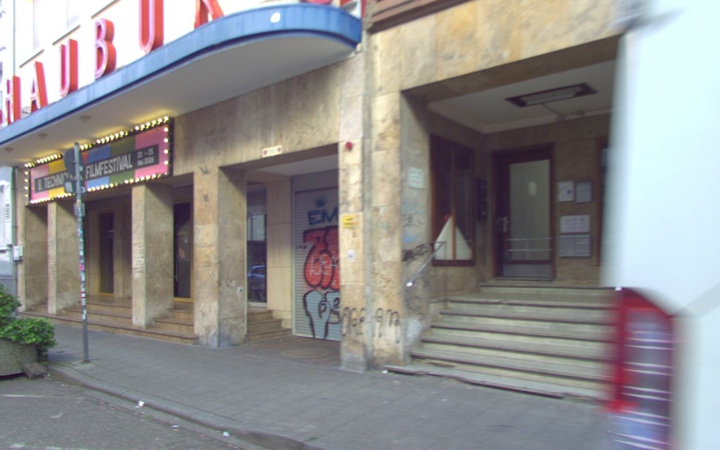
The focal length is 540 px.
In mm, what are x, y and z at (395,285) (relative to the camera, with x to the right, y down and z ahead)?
(436, 721, 6621)

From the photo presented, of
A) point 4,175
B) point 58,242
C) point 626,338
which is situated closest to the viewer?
point 626,338

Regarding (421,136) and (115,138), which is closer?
(421,136)

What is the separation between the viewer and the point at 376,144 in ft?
22.7

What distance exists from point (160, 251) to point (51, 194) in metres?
4.55

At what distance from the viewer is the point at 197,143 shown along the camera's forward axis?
9055 millimetres

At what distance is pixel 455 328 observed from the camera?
6921mm

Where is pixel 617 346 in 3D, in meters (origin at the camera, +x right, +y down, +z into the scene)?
(2.71, 1.25, 5.83)

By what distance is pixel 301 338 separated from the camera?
31.8 feet

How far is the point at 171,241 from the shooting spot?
10510 millimetres

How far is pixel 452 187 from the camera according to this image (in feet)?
28.8

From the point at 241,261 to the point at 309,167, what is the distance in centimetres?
196

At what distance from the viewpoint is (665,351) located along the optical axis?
16.1 feet

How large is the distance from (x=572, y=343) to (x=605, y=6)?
18.0 feet

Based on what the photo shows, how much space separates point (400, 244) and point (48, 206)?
10.4m

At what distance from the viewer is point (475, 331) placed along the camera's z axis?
6.78 m

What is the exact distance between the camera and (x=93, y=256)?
1534cm

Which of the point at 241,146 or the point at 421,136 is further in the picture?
the point at 241,146

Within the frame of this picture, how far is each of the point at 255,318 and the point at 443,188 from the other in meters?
4.19

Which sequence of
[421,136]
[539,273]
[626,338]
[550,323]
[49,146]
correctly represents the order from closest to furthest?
[626,338], [550,323], [421,136], [539,273], [49,146]

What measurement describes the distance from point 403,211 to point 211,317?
3.93m

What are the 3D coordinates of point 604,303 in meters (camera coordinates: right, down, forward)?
(3.46, 1.10, 7.87)

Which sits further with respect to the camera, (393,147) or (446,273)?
(446,273)
